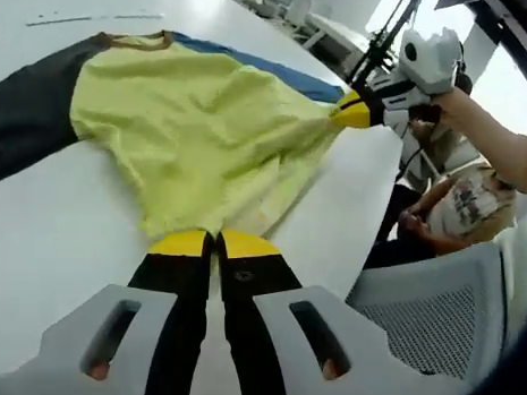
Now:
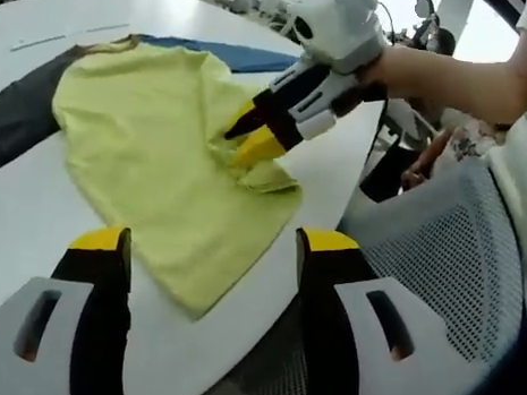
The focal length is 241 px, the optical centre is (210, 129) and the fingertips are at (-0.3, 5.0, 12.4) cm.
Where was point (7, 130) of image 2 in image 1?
[12, 131]
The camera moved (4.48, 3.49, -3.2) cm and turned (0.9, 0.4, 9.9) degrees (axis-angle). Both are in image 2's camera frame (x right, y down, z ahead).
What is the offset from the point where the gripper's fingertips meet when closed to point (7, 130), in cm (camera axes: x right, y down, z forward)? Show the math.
Match in image 1: (12, 131)
Lens distortion: too large to triangulate
Depth by eye ≈ 20.1 cm
Right of the camera ≈ -23.1 cm
Down from the camera ≈ 0.2 cm
Offset = (right, down, depth) - fingertips = (-23.1, 0.2, 20.1) - (-0.3, 5.0, 12.4) = (-22.8, -4.8, 7.7) cm
Between the fingers? no
